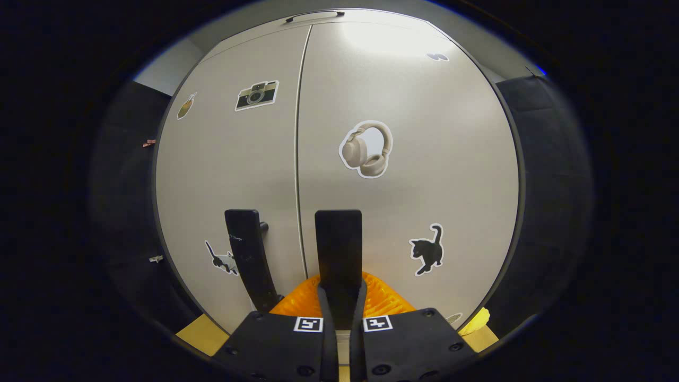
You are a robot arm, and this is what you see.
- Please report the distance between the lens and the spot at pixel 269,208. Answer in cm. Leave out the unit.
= 17
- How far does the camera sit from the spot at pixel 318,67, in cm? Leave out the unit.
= 15
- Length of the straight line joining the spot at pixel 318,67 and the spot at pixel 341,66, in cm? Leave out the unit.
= 3
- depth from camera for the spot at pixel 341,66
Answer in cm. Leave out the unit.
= 15
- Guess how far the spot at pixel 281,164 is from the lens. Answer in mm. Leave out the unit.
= 162
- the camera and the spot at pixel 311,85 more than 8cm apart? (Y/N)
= Y
